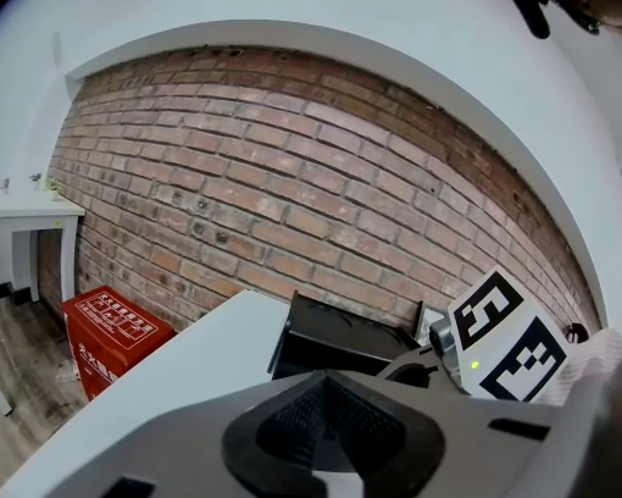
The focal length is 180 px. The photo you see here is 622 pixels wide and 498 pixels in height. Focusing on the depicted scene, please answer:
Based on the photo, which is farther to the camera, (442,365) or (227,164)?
(227,164)

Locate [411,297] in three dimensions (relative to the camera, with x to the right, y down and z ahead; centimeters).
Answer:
(27.8, 12.8, 45.4)

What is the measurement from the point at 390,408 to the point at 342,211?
1.415 feet

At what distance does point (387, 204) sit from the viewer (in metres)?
0.45

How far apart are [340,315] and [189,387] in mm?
253

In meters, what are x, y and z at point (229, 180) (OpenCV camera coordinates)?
(-0.211, -0.183, 0.458)

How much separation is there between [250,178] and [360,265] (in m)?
0.36

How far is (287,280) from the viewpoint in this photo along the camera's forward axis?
0.46 m

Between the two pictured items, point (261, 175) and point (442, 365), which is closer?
point (442, 365)

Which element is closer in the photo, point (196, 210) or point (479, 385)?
point (479, 385)

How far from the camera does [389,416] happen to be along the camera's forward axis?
1.96 inches

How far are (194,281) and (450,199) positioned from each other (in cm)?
75.7

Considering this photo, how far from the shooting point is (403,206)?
449 mm

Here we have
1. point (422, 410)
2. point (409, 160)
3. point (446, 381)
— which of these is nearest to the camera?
point (422, 410)

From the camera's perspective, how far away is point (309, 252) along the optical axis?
0.46 meters

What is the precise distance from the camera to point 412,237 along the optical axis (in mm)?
451

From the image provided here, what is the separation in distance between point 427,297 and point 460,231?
219 millimetres

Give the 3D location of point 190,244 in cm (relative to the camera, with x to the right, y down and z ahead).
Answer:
(-33.0, -1.9, 46.4)

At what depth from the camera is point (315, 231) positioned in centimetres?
45.6

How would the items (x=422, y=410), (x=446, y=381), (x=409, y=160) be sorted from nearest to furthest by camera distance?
1. (x=422, y=410)
2. (x=446, y=381)
3. (x=409, y=160)

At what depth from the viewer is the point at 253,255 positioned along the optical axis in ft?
1.51

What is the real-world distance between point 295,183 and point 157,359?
0.43 meters

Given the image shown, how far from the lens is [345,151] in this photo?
0.45 m
